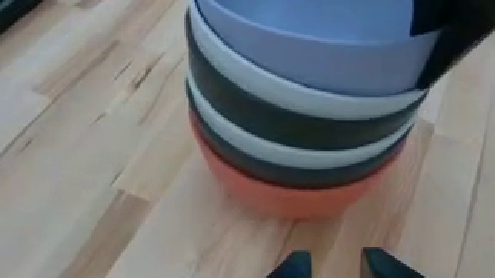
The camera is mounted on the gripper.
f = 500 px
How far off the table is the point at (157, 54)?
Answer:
~0.000 meters
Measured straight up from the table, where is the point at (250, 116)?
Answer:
~0.122 meters
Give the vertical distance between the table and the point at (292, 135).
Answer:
~0.117 meters
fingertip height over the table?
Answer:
~0.212 meters
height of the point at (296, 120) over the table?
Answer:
~0.128 meters
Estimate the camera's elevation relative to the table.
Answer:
~0.310 meters
